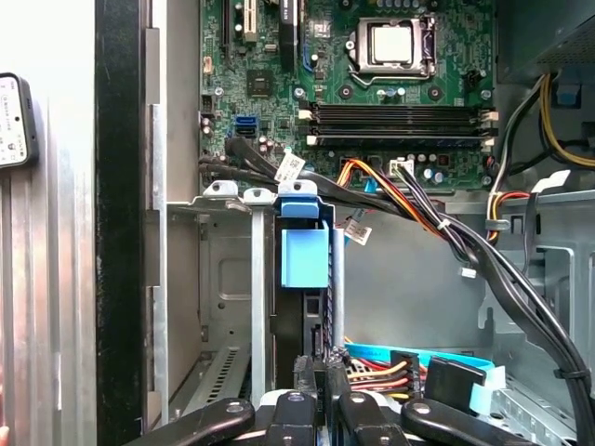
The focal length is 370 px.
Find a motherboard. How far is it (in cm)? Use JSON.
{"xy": [383, 83], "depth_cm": 30.7}
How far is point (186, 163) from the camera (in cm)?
27.2
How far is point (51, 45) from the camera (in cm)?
31.6
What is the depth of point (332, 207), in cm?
17.6
